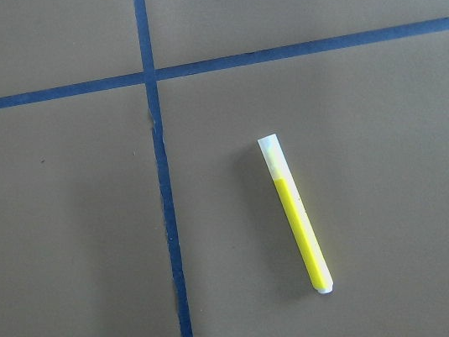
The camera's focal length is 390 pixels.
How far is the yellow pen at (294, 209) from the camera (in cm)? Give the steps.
Actual span ≈ 13.3 cm
Edge pixels: (266, 137), (326, 292)
Span in pixels = √((326 - 266)² + (292 - 137)²) = 166 px
Distance from the camera = focal length · actual span / span in pixels = 390 · 13.3 / 166 = 31.2 cm
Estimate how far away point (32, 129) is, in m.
0.358
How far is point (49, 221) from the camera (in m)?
0.354
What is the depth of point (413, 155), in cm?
31.4
